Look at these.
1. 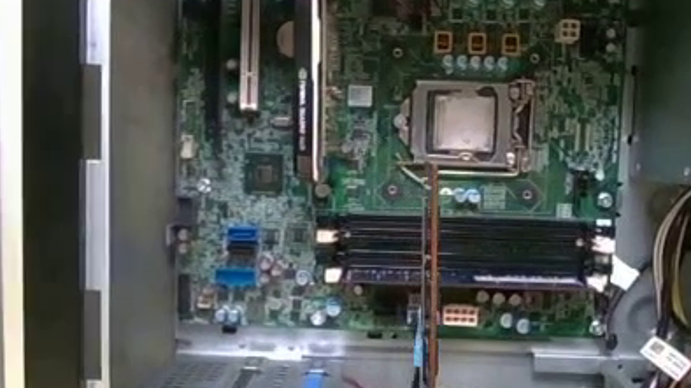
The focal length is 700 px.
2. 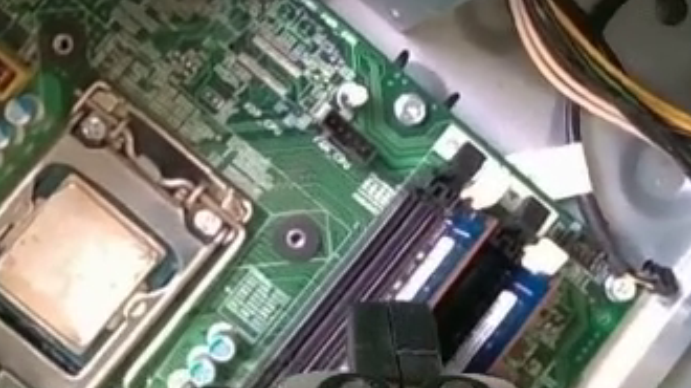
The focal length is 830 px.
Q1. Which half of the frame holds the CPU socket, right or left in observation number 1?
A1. Right.

